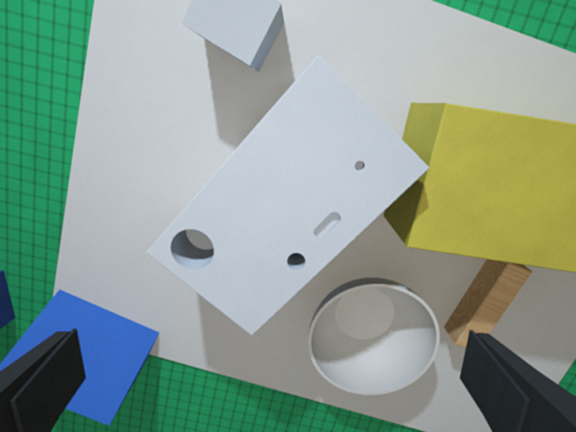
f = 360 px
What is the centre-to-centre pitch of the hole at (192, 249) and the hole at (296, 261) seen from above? 5.5 cm
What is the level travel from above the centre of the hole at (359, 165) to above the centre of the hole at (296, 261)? 5.9 cm
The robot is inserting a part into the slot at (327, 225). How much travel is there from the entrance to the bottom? 0.3 cm
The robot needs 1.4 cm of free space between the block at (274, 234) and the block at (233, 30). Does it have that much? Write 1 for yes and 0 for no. 1
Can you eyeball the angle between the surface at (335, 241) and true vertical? 90 degrees
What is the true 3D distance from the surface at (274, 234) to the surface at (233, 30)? 10.5 cm
